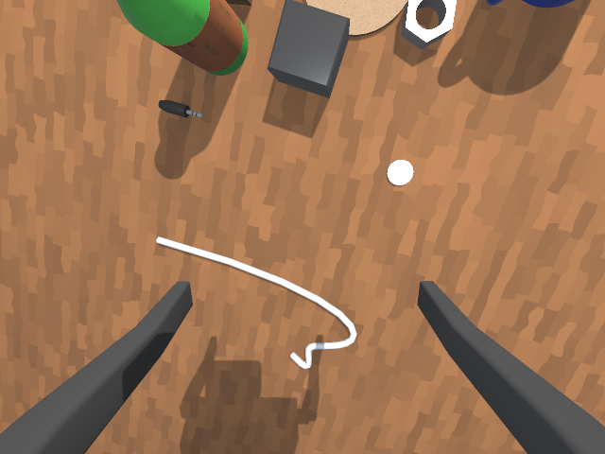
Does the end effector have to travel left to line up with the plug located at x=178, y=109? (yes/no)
yes
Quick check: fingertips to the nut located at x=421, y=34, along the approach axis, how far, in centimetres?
14.3 centimetres
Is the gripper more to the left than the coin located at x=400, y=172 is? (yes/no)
yes
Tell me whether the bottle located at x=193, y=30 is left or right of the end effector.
left
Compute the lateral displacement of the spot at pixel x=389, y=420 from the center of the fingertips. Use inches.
right: 3.5 inches
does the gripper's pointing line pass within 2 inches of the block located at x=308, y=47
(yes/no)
no
